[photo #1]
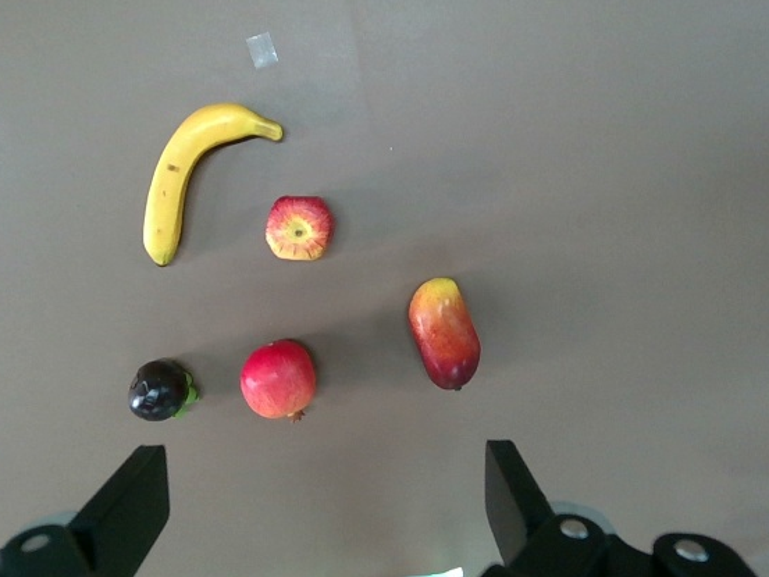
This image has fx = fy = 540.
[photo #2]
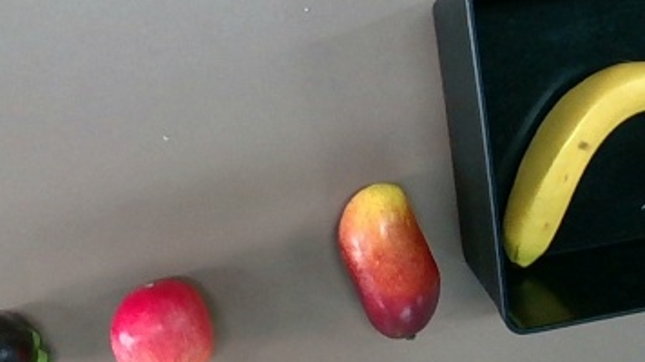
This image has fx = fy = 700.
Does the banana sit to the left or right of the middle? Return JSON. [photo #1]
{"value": "left"}
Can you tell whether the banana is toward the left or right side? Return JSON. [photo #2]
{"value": "right"}
